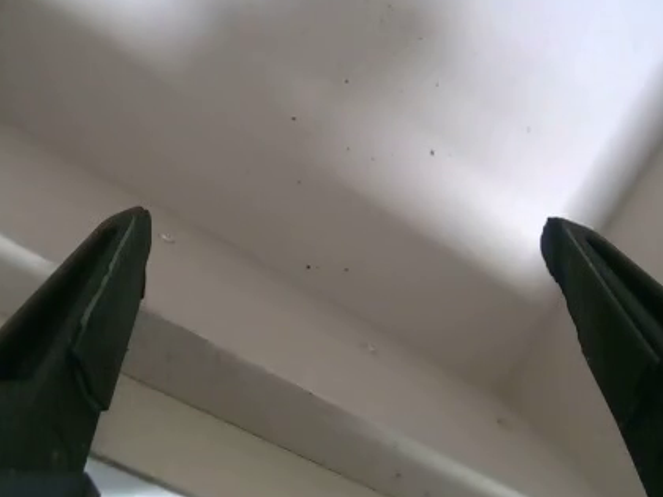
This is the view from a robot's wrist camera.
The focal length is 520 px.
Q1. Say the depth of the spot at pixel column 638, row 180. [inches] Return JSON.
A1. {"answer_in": 11.3}

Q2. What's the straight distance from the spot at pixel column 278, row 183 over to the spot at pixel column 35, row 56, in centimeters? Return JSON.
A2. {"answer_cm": 12.3}

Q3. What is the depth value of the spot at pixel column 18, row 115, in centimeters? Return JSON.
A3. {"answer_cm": 22.6}

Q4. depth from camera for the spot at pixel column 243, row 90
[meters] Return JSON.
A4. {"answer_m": 0.243}

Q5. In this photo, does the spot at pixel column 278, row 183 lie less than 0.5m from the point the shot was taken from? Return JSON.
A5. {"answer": true}

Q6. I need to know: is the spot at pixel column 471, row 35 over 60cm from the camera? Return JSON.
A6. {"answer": false}

